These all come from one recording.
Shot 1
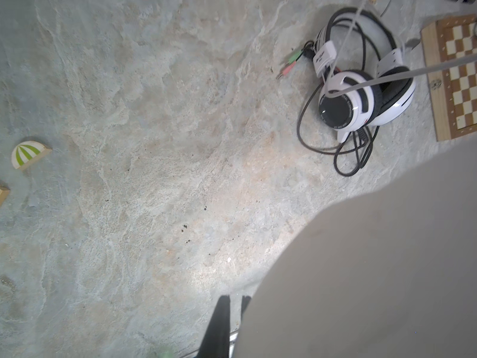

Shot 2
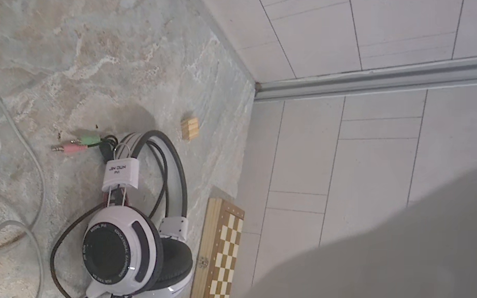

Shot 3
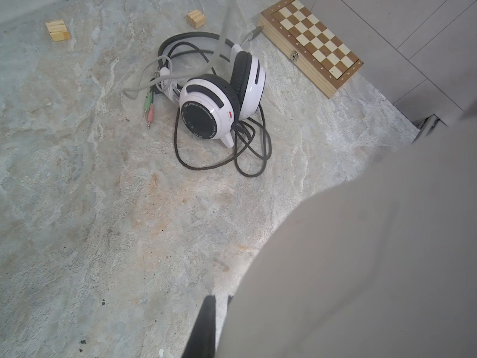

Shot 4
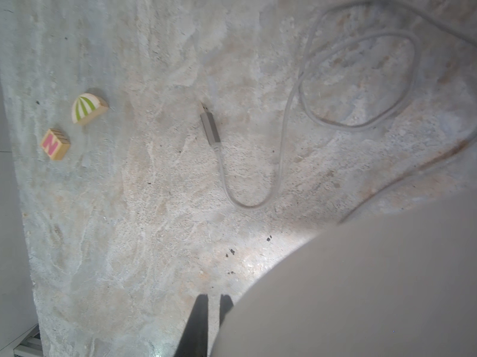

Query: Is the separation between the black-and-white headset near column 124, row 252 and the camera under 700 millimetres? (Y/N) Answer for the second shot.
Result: Y
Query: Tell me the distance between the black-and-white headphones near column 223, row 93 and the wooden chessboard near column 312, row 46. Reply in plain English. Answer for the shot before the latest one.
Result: Straight-line distance, the black-and-white headphones near column 223, row 93 to the wooden chessboard near column 312, row 46: 313 millimetres.
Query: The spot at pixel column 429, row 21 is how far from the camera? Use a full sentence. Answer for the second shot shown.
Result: The depth of the spot at pixel column 429, row 21 is 724 millimetres.
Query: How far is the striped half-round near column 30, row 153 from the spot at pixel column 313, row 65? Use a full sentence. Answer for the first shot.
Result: The direct distance between the striped half-round near column 30, row 153 and the spot at pixel column 313, row 65 works out to 508 millimetres.
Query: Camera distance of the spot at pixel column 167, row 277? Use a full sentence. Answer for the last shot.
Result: Relative to the camera, the spot at pixel column 167, row 277 sits at a depth of 257 millimetres.
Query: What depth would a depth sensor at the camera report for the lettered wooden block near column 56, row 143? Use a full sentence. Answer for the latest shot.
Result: Seen from the camera, the lettered wooden block near column 56, row 143 lies at a depth of 247 millimetres.
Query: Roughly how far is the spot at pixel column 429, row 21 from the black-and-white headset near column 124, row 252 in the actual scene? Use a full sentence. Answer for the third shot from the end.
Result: From the spot at pixel column 429, row 21 to the black-and-white headset near column 124, row 252 it is 608 millimetres.
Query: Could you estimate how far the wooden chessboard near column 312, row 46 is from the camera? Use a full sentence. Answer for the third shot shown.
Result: The distance between the camera and the wooden chessboard near column 312, row 46 comes out to 491 millimetres.
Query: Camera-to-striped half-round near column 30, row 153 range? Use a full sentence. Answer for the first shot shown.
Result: The scene depth at the striped half-round near column 30, row 153 is 291 millimetres.
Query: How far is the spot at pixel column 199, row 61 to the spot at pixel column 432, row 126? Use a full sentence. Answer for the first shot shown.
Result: The spot at pixel column 199, row 61 and the spot at pixel column 432, row 126 are 552 millimetres apart.
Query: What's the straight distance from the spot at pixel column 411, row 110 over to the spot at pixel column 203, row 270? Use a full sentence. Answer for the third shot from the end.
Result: The straight-line distance between the spot at pixel column 411, row 110 and the spot at pixel column 203, row 270 is 492 millimetres.
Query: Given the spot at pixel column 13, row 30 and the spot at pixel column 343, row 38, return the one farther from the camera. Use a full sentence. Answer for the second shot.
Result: Seen from the camera, of the spot at pixel column 13, row 30 and the spot at pixel column 343, row 38 the further one is the spot at pixel column 343, row 38.
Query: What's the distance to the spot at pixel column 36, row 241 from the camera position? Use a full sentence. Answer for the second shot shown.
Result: The camera is separated from the spot at pixel column 36, row 241 by 321 millimetres.
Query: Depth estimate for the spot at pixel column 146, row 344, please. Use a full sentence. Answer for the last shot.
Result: Seen from the camera, the spot at pixel column 146, row 344 lies at a depth of 271 millimetres.
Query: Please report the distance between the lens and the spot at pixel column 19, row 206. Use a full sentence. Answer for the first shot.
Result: The spot at pixel column 19, row 206 appears at a camera distance of 298 millimetres.
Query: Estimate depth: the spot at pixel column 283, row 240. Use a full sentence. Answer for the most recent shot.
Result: The spot at pixel column 283, row 240 has a depth from the camera of 234 millimetres.
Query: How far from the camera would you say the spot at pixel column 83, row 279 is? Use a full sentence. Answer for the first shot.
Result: The distance between the lens and the spot at pixel column 83, row 279 is 316 millimetres.
